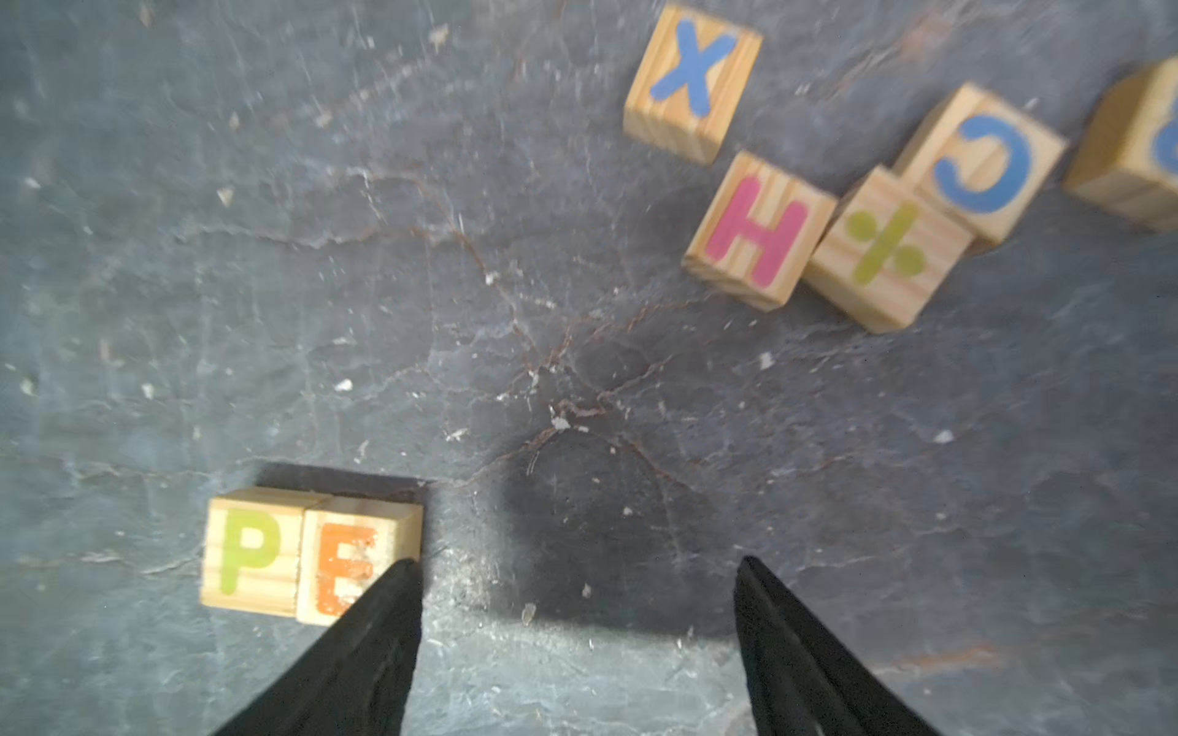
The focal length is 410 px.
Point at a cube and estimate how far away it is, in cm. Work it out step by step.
Location: (979, 157)
Opposite edges: (944, 209), (1014, 107)
Span in the image = √((1014 - 944)² + (209 - 107)²) = 124 px
Real span ≈ 3.1 cm
Depth = focal length · real span / span in the image = 410 · 3.1 / 124 = 10.2 cm
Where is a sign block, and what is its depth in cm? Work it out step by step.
Location: (889, 251)
Opposite edges: (836, 217), (935, 290)
Span in the image = √((935 - 836)² + (290 - 217)²) = 123 px
Real span ≈ 3.1 cm
Depth = focal length · real span / span in the image = 410 · 3.1 / 123 = 10.3 cm
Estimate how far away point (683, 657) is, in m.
0.12
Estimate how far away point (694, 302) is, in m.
0.13
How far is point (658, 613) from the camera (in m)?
0.12
